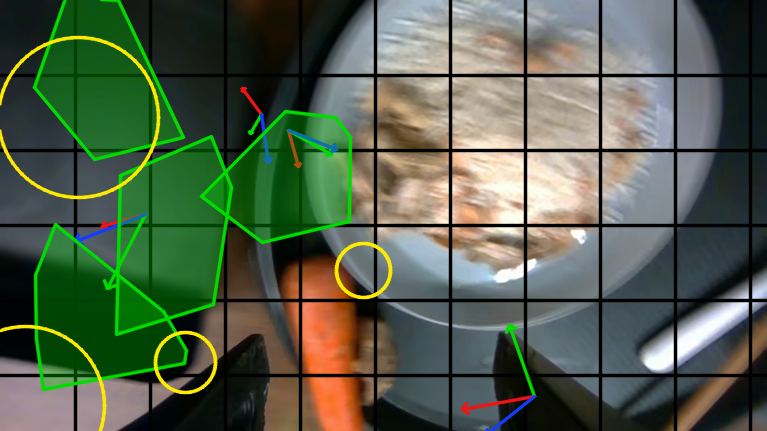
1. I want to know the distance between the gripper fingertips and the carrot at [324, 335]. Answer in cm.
10.5
